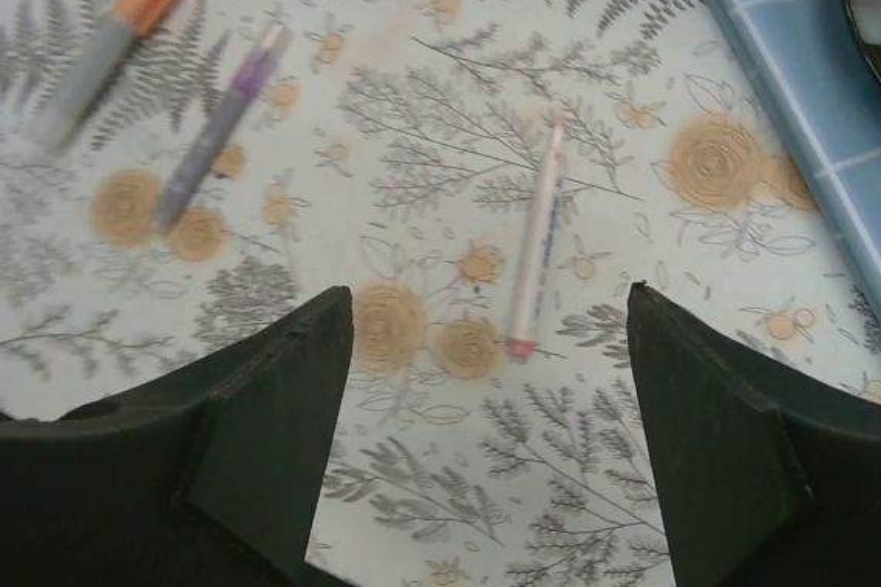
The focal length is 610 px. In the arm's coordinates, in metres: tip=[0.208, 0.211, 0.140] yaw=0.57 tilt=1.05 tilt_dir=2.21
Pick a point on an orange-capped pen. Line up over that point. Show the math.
Orange-capped pen: at (112, 47)
Going straight down, the gripper lands at: (523, 314)
Error right in the picture ≈ -0.206 m
Error up in the picture ≈ 0.133 m
Picture right, in the arm's axes = (cos(yaw), sin(yaw)) = (cos(0.57), sin(0.57)) = (0.842, 0.540)
Picture up, in the arm's axes = (-sin(yaw), cos(yaw)) = (-0.540, 0.842)
Move = error right * picture right + error up * picture up = -0.206 * (0.842, 0.540) + 0.133 * (-0.540, 0.842) = (-0.245, 0.001) m
New position = tip + move = (0.208, 0.211) + (-0.245, 0.001) = (-0.037, 0.212) m
Length of the move = sqrt((-0.245)^2 + 0.001^2) = 0.245 m
Lined up before moving (within 0.02 m)? 0.245 >= 0.02, so no
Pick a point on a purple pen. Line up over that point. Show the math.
Purple pen: at (224, 124)
Going straight down, the gripper lands at: (523, 314)
Error right in the picture ≈ -0.151 m
Error up in the picture ≈ 0.096 m
Picture right, in the arm's axes = (cos(yaw), sin(yaw)) = (cos(0.57), sin(0.57)) = (0.842, 0.540)
Picture up, in the arm's axes = (-sin(yaw), cos(yaw)) = (-0.540, 0.842)
Move = error right * picture right + error up * picture up = -0.151 * (0.842, 0.540) + 0.096 * (-0.540, 0.842) = (-0.179, -0.001) m
New position = tip + move = (0.208, 0.211) + (-0.179, -0.001) = (0.029, 0.210) m
Length of the move = sqrt((-0.179)^2 + (-0.001)^2) = 0.179 m
Lined up before moving (within 0.02 m)? 0.179 >= 0.02, so no
